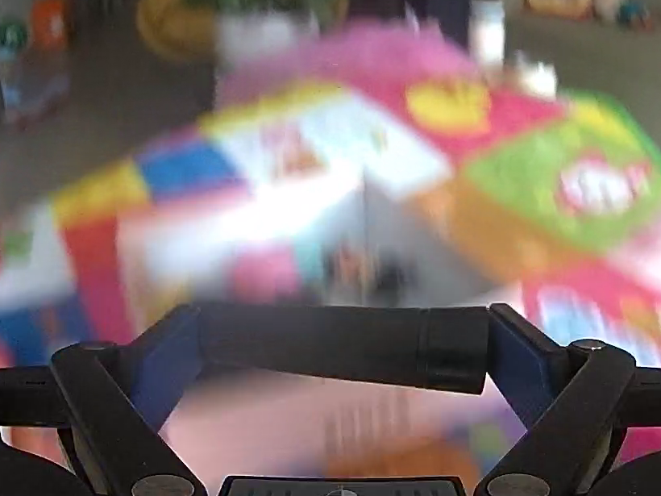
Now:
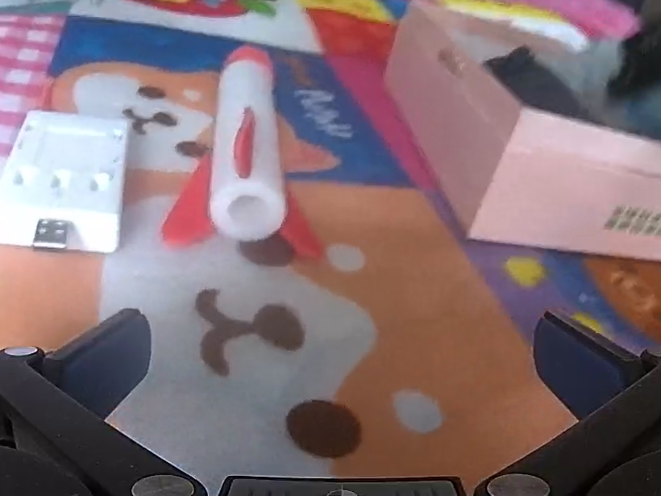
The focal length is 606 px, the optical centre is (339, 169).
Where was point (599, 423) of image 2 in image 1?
on the gripper
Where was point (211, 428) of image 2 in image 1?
out of view
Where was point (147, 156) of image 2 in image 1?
out of view
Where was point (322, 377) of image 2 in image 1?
out of view
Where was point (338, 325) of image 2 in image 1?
out of view
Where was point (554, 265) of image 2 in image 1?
out of view
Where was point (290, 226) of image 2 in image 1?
out of view
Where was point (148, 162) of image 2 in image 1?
out of view
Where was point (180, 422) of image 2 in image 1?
out of view
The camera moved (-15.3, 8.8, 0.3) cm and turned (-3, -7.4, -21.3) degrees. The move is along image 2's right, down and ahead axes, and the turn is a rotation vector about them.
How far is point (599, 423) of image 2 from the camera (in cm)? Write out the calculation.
Match in image 1: it moves with the camera, so can't triangulate
Depth ≈ 7.1 cm
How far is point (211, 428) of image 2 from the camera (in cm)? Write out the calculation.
Match in image 1: out of view, so can't triangulate
Depth ≈ 15.5 cm
